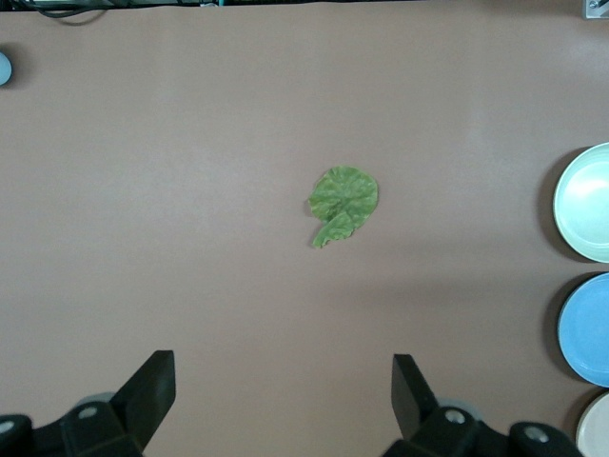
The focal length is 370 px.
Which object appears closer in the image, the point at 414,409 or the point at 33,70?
the point at 414,409

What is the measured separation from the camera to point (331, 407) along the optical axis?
25.39 inches

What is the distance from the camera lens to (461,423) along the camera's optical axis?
0.10 meters

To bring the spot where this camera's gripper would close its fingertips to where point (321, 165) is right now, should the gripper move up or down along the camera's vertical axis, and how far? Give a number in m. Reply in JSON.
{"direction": "up", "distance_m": 0.176}

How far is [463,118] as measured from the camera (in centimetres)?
61.6

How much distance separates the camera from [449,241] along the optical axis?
24.71 inches

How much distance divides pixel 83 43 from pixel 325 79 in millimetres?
414

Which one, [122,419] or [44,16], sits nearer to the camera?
[122,419]

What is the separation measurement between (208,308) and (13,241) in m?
0.36

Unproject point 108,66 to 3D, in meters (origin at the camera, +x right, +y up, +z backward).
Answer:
(-0.338, 0.282, -0.619)

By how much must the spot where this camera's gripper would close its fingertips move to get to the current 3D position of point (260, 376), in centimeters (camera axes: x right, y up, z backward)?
(-7.2, -18.9, -47.9)

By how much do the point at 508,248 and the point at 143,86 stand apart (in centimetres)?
68.0

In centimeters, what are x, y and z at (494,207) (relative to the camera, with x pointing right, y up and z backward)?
(31.7, 4.3, -62.4)

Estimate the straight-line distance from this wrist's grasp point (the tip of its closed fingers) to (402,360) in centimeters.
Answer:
5.4

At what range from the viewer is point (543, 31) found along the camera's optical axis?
0.61 meters

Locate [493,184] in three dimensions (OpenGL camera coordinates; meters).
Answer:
(0.315, 0.082, -0.622)

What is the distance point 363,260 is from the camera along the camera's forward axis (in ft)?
2.07

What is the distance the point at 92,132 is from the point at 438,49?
60.0 centimetres

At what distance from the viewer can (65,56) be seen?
619mm

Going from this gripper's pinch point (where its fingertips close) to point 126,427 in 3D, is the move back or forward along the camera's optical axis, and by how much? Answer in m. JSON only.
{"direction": "back", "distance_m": 0.050}

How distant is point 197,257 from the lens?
63.4 cm

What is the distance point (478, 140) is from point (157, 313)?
62.4cm

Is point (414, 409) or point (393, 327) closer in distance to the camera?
point (414, 409)

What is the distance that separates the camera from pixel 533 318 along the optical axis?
0.63 m

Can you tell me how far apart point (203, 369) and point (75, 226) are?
1.094 feet
